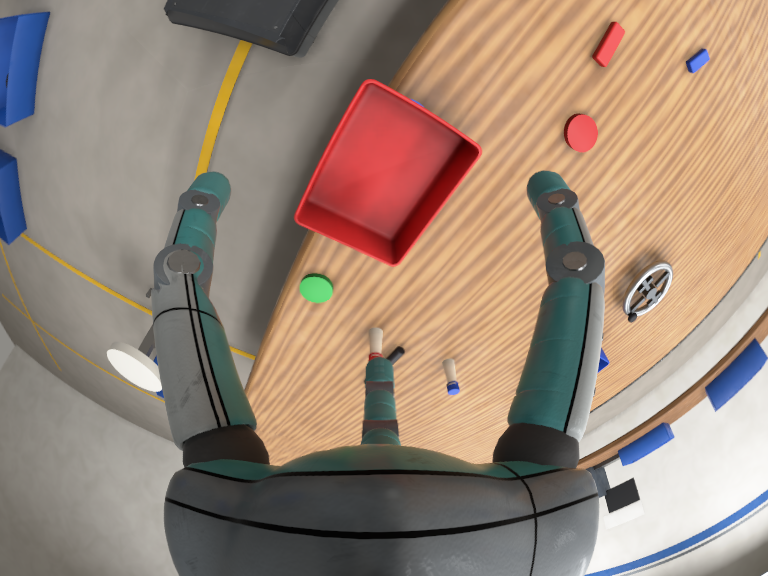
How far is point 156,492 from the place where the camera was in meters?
2.67

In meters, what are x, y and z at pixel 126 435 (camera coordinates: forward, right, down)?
(2.936, -4.128, 2.365)

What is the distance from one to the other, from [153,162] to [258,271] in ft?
2.38

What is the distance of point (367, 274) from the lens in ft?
1.19

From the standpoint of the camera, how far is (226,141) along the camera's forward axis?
89.2 cm

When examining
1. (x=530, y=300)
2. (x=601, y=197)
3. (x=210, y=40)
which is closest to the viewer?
(x=601, y=197)

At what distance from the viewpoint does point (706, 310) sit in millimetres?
452

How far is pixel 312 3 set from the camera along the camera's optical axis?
1.557ft

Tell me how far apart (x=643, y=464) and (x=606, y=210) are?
4489 millimetres

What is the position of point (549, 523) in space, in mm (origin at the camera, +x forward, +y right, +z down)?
(28, 24, 34)

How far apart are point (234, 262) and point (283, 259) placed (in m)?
0.26

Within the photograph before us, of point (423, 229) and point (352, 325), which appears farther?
point (352, 325)

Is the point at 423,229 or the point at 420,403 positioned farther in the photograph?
the point at 420,403

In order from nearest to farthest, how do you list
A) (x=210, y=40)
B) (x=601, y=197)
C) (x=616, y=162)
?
(x=616, y=162)
(x=601, y=197)
(x=210, y=40)

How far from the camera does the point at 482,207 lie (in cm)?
30.5

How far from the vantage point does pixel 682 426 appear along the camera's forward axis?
78.90 inches

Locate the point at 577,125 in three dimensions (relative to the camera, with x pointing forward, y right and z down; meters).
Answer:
(0.226, 0.204, -0.171)

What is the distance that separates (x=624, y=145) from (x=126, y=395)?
14.198 ft

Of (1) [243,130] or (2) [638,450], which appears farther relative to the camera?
(2) [638,450]

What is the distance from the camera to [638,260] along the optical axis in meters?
0.35

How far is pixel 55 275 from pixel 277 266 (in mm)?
2096

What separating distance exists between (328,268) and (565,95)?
0.34 metres

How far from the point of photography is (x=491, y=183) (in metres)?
0.29
